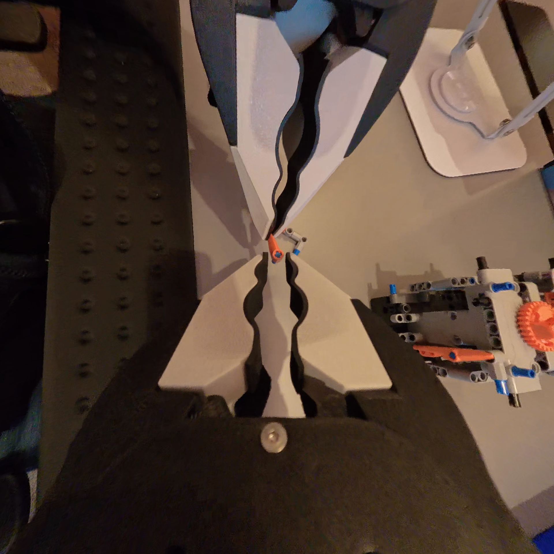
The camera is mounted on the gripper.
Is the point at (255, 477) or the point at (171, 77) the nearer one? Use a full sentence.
Measured from the camera, the closer of the point at (255, 477) and the point at (171, 77) is the point at (255, 477).
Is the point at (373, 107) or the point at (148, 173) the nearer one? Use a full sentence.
Measured from the camera, the closer of the point at (373, 107) and the point at (148, 173) is the point at (373, 107).
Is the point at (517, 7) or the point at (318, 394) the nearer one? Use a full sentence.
Measured from the camera, the closer of the point at (517, 7) and the point at (318, 394) is the point at (318, 394).
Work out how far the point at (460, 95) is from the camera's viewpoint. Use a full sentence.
The depth at the point at (460, 95) is 11.9 inches.
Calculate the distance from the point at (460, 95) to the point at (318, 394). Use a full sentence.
The point at (460, 95) and the point at (318, 394) are 16.7 inches apart.
